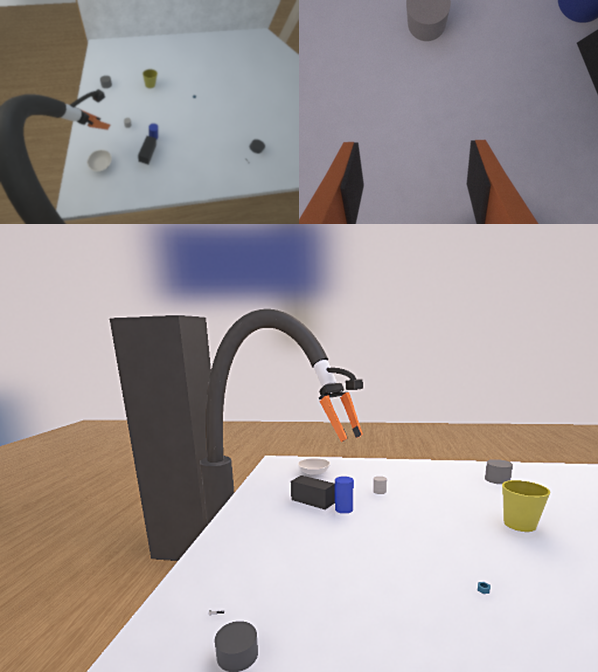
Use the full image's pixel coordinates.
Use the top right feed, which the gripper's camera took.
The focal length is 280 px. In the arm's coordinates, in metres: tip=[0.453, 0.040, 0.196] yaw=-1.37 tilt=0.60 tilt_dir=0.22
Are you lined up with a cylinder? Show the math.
Cylinder: at (428, 11)
Spot straight below the gripper: (415, 154)
Error right in the picture: about 0.010 m
Error up in the picture: about 0.101 m
Picture right, in the arm's axes = (cos(yaw), sin(yaw)) = (cos(-1.37), sin(-1.37)) = (0.199, -0.980)
Picture up, in the arm's axes = (-sin(yaw), cos(yaw)) = (0.980, 0.199)
Move = error right * picture right + error up * picture up = 0.010 * (0.199, -0.980) + 0.101 * (0.980, 0.199) = (0.101, 0.010) m
Goal = tip + move = (0.453, 0.040) + (0.101, 0.010) = (0.554, 0.050) m
Distance to move = sqrt(0.101^2 + 0.010^2) = 0.101 m
Lined up (within 0.02 m)? 0.101 >= 0.02, so no
